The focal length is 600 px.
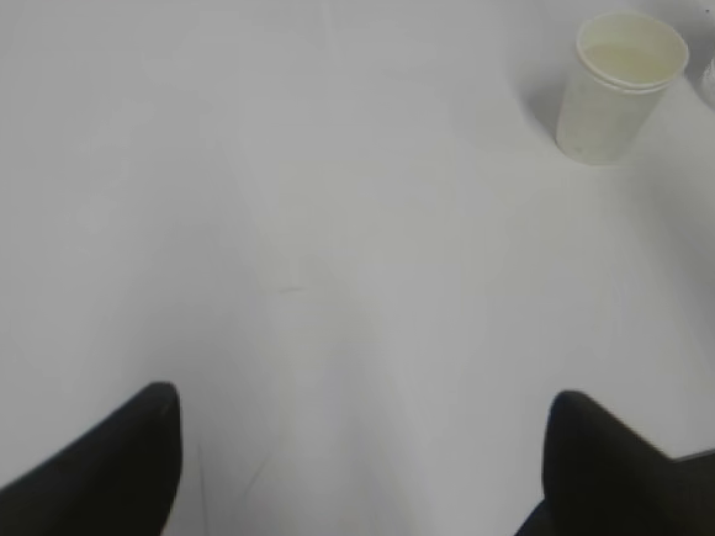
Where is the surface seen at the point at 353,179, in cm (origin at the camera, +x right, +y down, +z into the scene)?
(-0.3, -6.6, 44.6)

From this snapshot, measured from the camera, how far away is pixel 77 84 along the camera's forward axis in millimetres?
510

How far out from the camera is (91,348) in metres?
0.381

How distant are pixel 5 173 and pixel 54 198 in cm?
5.1

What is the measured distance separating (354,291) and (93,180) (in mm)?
219

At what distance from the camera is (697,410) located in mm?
345

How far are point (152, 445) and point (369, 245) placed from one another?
32.4 centimetres

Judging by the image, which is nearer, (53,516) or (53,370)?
(53,516)

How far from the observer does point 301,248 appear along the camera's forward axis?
0.416 m

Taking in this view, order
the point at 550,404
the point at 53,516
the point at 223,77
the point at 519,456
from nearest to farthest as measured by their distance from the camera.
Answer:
the point at 53,516, the point at 519,456, the point at 550,404, the point at 223,77

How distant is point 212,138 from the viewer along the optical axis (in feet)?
1.552

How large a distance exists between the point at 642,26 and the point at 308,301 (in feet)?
0.939

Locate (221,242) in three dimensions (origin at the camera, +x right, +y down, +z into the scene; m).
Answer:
(-0.095, -0.018, 0.420)

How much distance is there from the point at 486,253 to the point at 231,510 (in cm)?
22.3

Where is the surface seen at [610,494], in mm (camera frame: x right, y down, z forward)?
(34, 30, 82)

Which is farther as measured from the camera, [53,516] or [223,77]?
[223,77]

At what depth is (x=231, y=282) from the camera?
0.403 meters

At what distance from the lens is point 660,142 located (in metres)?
0.456

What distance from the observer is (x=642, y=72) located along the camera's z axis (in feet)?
1.300

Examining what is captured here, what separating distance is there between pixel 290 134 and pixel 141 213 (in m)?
0.127

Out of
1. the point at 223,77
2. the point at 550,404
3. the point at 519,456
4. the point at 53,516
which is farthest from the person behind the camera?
the point at 223,77

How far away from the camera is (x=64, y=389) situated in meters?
0.368
